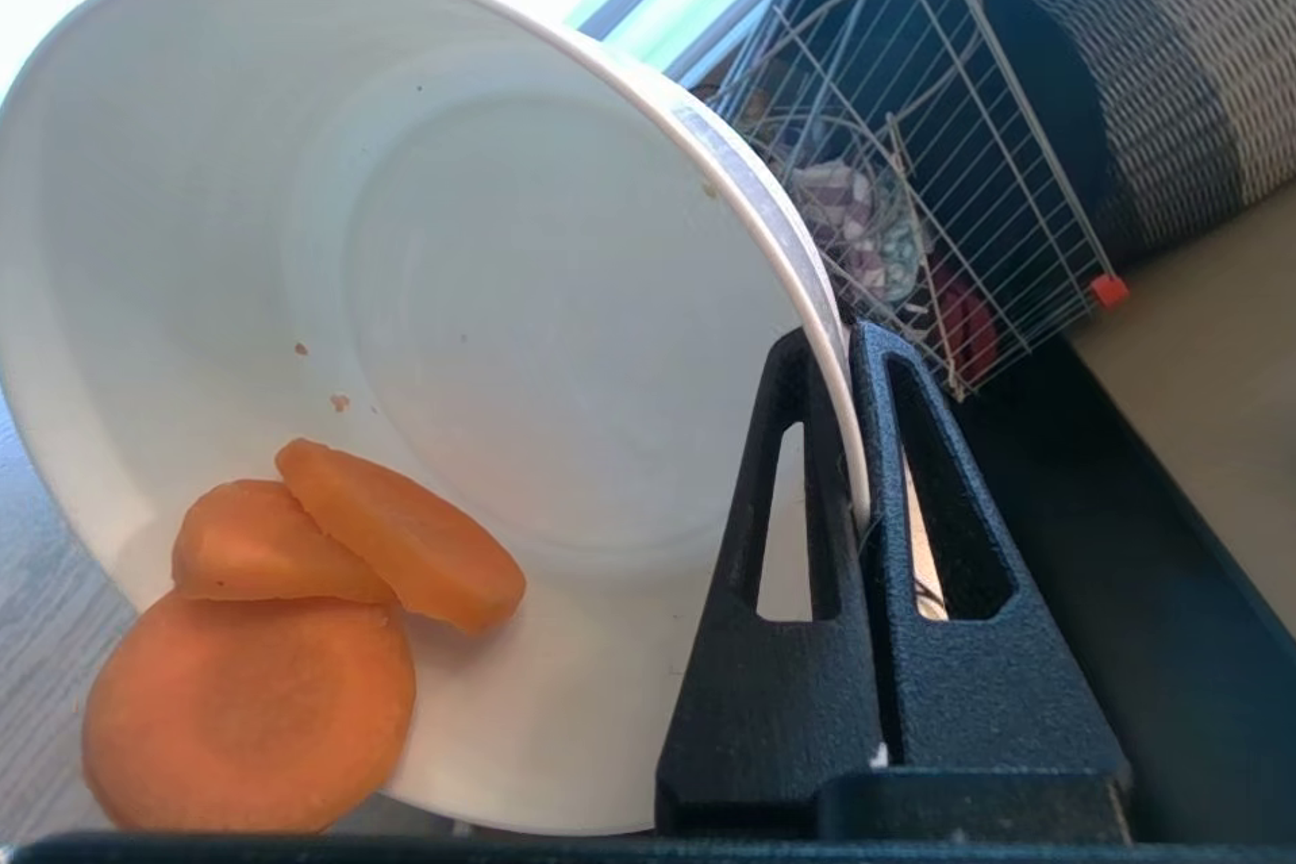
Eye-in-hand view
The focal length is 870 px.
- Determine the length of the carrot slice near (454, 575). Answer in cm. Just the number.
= 4.9
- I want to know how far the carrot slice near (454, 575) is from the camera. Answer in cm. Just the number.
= 16.4
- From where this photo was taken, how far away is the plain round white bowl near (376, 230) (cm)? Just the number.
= 16.0
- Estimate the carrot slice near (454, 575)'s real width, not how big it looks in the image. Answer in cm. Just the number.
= 1.9
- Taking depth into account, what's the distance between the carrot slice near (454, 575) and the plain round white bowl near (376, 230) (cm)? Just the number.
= 6.6
